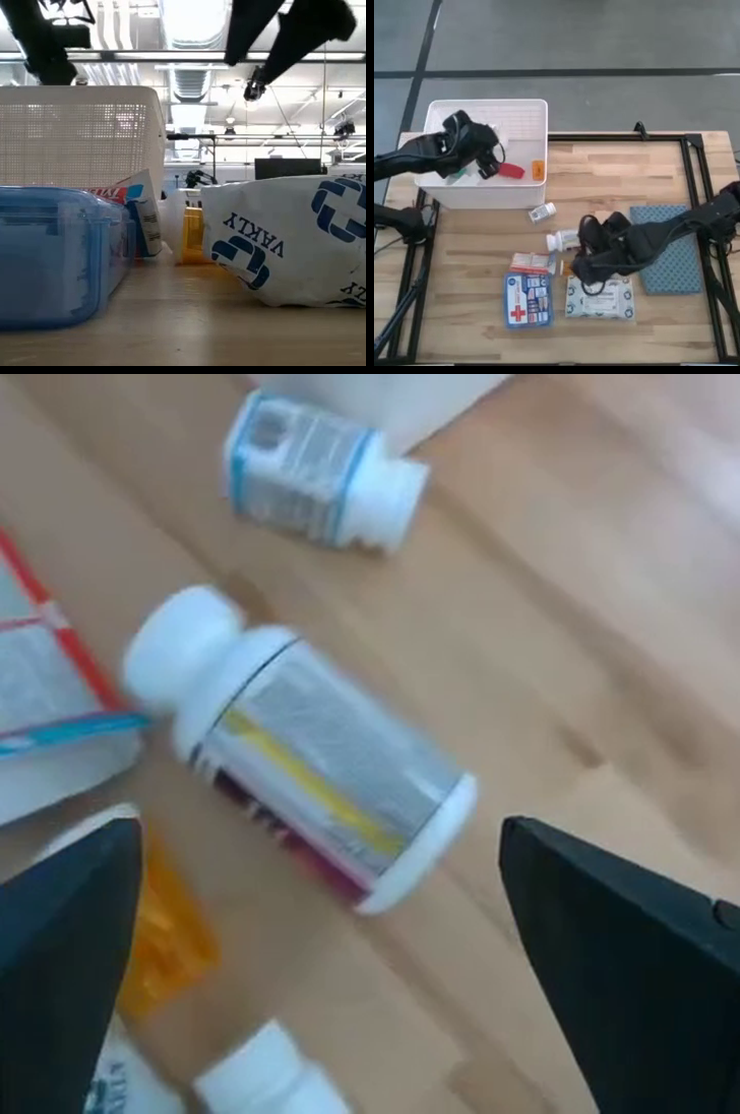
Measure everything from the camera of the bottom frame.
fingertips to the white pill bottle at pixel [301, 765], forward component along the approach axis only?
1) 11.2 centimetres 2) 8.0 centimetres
1)
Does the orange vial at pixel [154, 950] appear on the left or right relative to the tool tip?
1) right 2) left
2)
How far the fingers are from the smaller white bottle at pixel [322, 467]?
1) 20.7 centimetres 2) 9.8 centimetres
1)
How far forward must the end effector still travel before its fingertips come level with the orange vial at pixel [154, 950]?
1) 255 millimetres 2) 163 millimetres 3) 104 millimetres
3)
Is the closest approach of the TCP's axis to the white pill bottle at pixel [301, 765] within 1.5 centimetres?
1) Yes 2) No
2)
